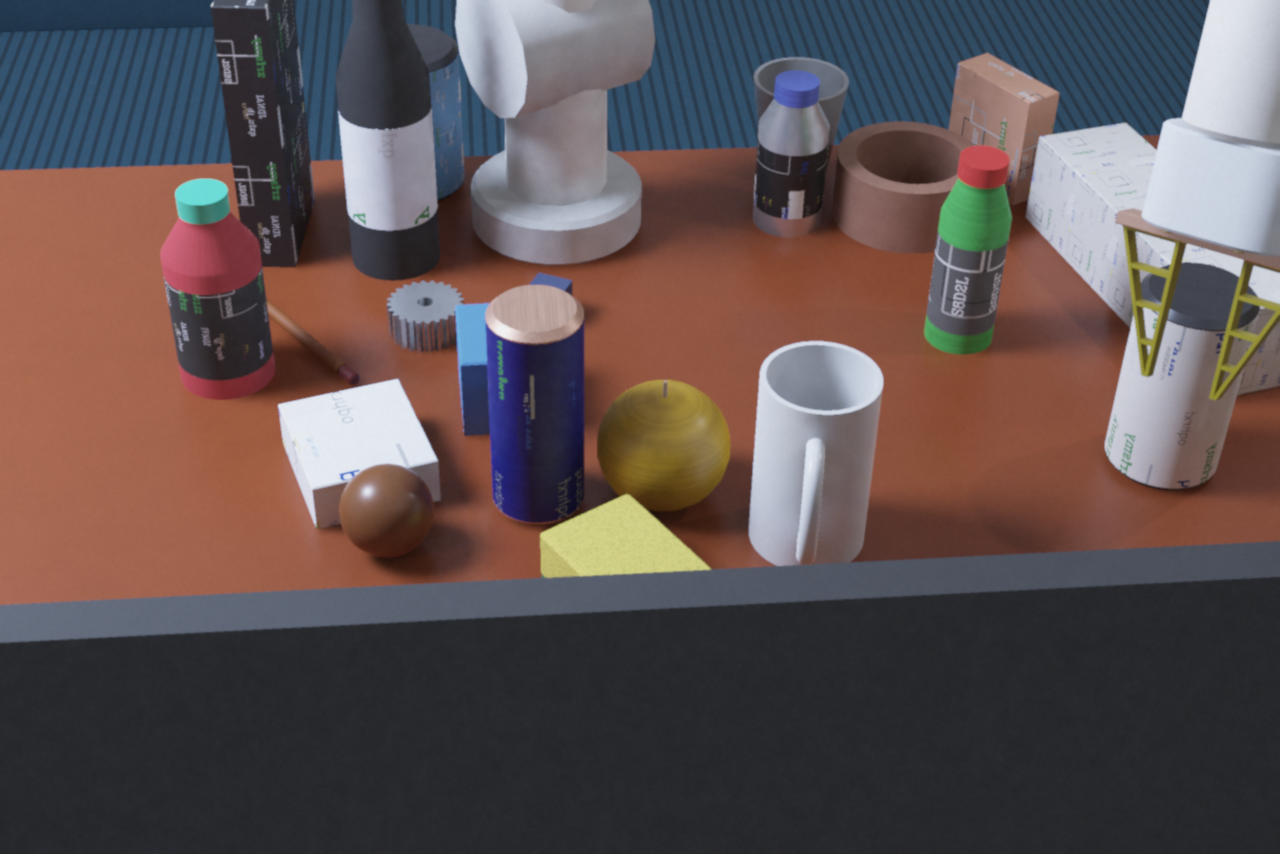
What distance separates the ball seen at (386,510) from the camera?
[a] 201.7cm [b] 98.6cm
[b] 98.6cm
What distance separates the bottle seen at (216,296) from the camera?
[a] 185.9cm [b] 108.5cm [c] 36.9cm [d] 63.3cm
[b] 108.5cm
What distance separates the box seen at (266,122) from the camera?
[a] 208.3cm [b] 118.0cm
[b] 118.0cm
What distance separates pixel (985,92) from the camera?
[a] 131.2cm [b] 88.6cm
[a] 131.2cm
What distance separates pixel (817,353) from the camera?
[a] 100.1cm [b] 12.9cm [c] 25.6cm [d] 50.6cm
[a] 100.1cm
What distance separates pixel (21,796) from the camera?
[a] 70.8cm [b] 130.1cm
[a] 70.8cm
The bottle seen at (216,296) from the box seen at (266,122), distance?
[a] 1.5cm [b] 3.2cm [c] 15.3cm [d] 7.0cm
[c] 15.3cm
At what distance from the camera does pixel (905,131) appear?
[a] 63.3cm [b] 91.3cm [c] 190.3cm [d] 131.8cm
[d] 131.8cm
